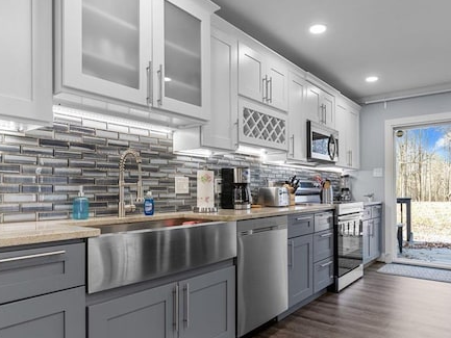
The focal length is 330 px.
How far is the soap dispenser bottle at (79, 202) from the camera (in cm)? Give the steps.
Edge pixels: (80, 185), (80, 219)
Real size ≈ 20.0 cm
Size in pixels = 219 - 185 = 34 px
Distance = focal length · real size / size in pixels = 330 · 20.0 / 34 = 194.1 cm
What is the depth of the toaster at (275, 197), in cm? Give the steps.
Edge pixels: (257, 197), (289, 196)
Real size ≈ 32.3 cm
Size in pixels = √((289 - 257)² + (197 - 196)²) = 32 px
Distance = focal length · real size / size in pixels = 330 · 32.3 / 32 = 333.1 cm
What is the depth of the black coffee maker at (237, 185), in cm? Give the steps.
Edge pixels: (234, 167), (234, 208)
Real size ≈ 36.3 cm
Size in pixels = 208 - 167 = 41 px
Distance = focal length · real size / size in pixels = 330 · 36.3 / 41 = 292.2 cm
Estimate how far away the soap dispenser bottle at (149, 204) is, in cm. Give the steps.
Edge pixels: (149, 190), (148, 215)
Real size ≈ 17.5 cm
Size in pixels = √((149 - 148)² + (215 - 190)²) = 25 px
Distance = focal length · real size / size in pixels = 330 · 17.5 / 25 = 231.0 cm
